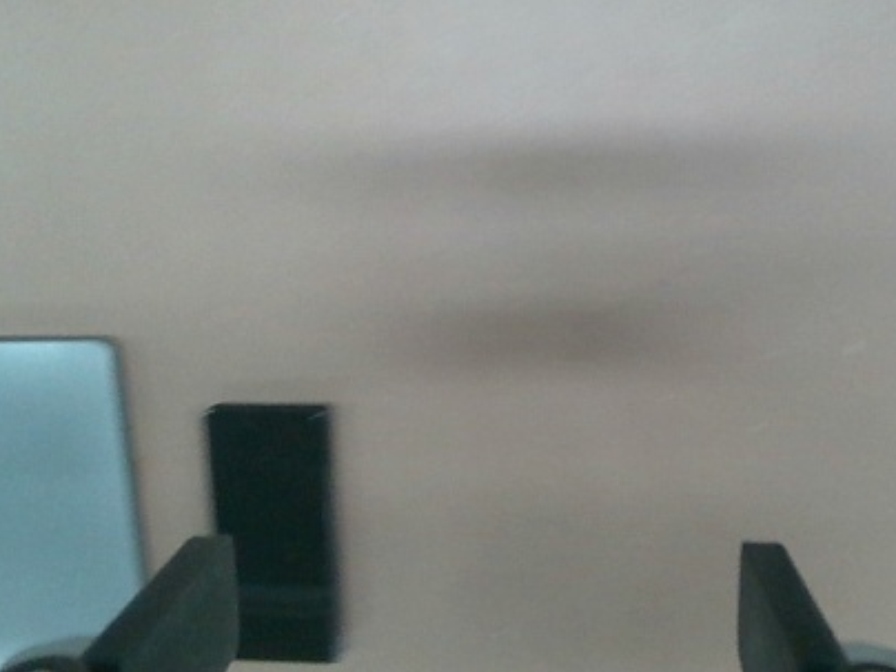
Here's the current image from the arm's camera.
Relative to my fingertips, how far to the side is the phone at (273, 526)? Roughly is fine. Left by 15 cm.
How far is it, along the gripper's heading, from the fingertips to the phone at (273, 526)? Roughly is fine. 32 cm.
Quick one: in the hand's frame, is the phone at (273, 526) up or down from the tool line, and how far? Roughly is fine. Down by 14 cm.
